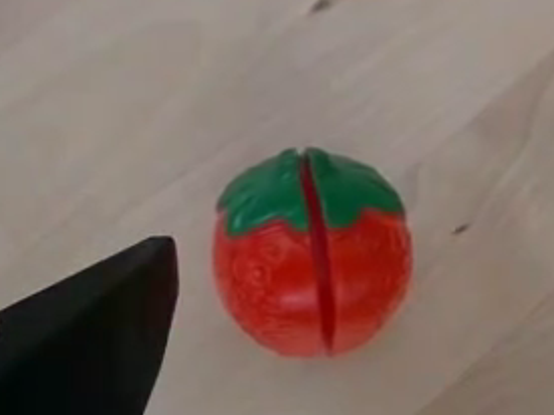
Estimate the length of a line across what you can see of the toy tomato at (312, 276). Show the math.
Physical size ~ 4.2 cm
Edges: (312, 150), (312, 353)
Apparent size = 353 - 150 = 203 px
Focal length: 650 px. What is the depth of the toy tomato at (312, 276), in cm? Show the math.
Depth = focal length * physical size / apparent size = 650 * 4.2 / 203 = 13.4 cm
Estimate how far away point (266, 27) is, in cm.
15.8
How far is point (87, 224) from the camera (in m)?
0.147
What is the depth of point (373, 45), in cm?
16.0
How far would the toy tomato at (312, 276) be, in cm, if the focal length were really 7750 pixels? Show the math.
Depth = focal length * physical size / apparent size = 7750 * 4.2 / 203 = 160.3 cm
